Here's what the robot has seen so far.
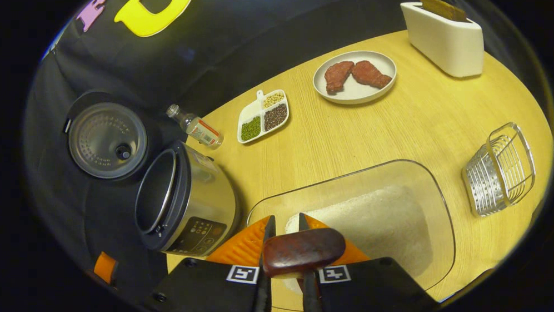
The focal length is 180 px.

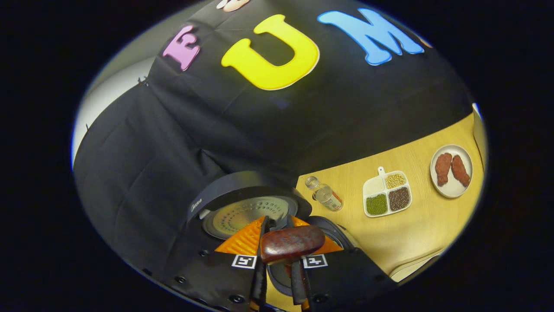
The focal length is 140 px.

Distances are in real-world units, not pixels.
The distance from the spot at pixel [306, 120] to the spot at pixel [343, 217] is 44 cm.
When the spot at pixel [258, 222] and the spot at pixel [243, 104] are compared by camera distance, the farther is the spot at pixel [243, 104].
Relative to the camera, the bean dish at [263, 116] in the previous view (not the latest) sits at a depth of 48 cm.
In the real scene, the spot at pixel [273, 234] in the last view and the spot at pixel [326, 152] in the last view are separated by 58 cm, point to point.
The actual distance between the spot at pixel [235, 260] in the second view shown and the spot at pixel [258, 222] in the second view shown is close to 6 cm.
